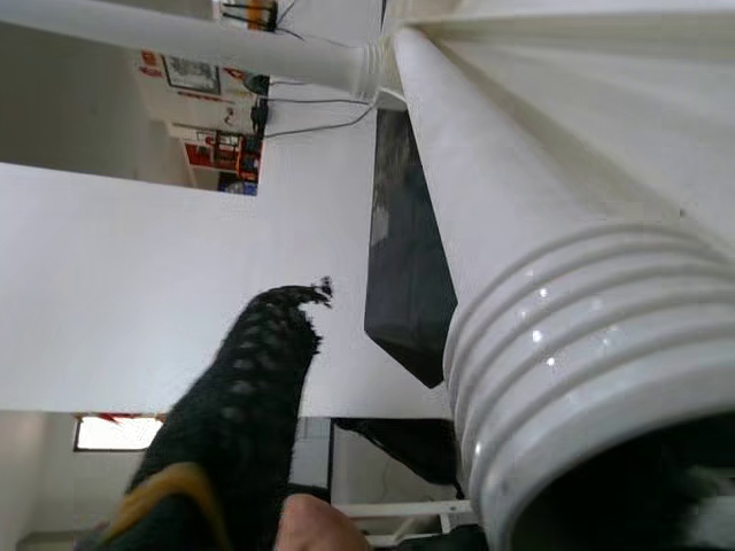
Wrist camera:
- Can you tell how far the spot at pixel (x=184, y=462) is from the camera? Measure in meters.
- Approx. 0.068 m
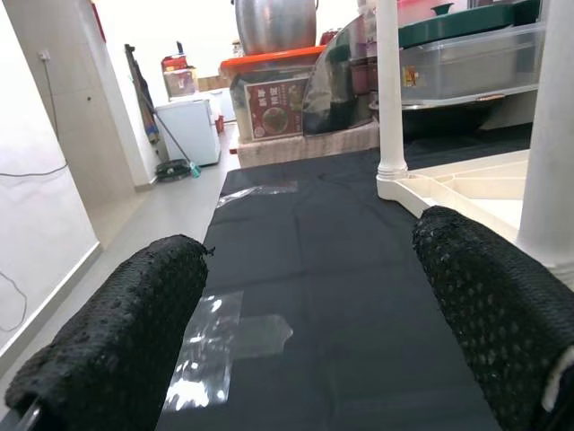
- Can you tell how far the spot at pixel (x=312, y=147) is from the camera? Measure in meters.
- Approx. 1.231 m
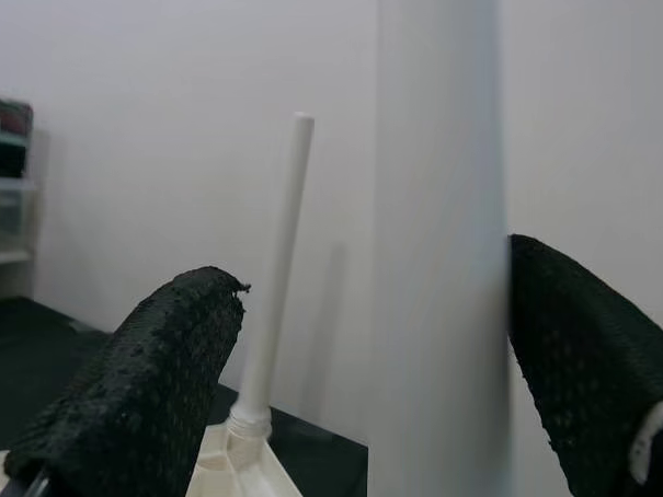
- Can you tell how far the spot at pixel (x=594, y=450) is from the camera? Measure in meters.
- Approx. 0.067 m
